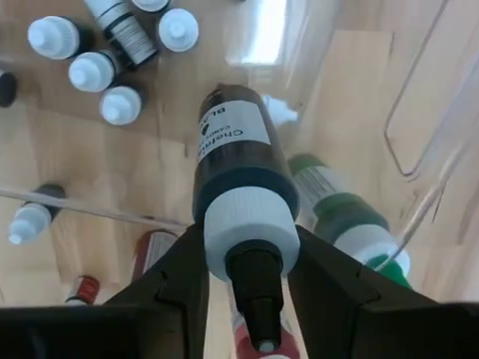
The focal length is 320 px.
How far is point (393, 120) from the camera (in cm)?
20.8
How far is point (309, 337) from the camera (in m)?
0.08
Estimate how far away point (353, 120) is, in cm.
20.6
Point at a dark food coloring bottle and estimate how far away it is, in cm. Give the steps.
Location: (246, 199)
Edges: (195, 220), (294, 217)
Size in the image = √((294 − 195)² + (220 − 217)²) = 99 px
True size ≈ 3.0 cm
Depth = focal length × true size / size in the image = 320 × 3.0 / 99 = 9.7 cm
